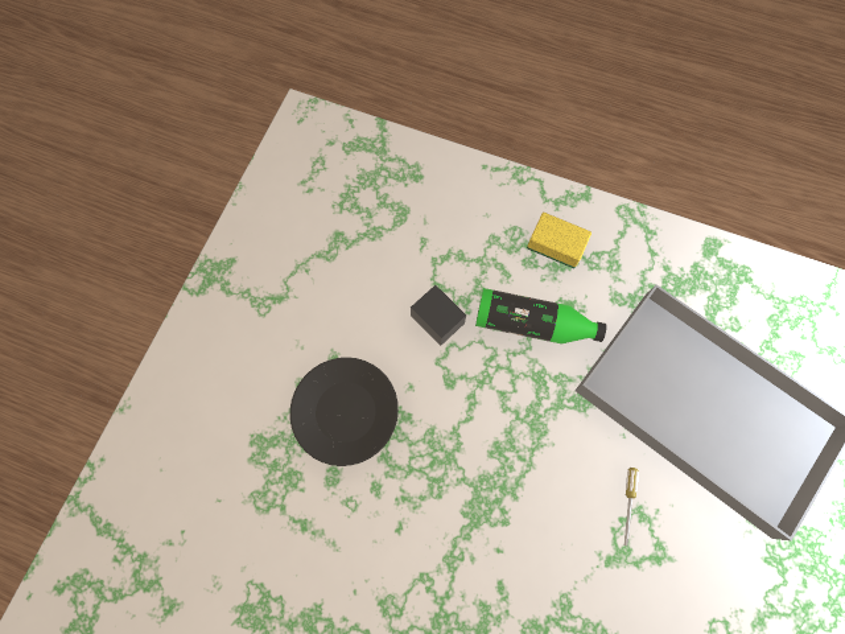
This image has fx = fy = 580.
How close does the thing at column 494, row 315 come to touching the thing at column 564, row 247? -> approx. 3.1 inches
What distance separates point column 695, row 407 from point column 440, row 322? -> approx. 16.3 inches
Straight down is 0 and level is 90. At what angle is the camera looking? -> approx. 18 degrees
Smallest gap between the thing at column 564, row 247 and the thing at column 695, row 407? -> approx. 4.6 inches
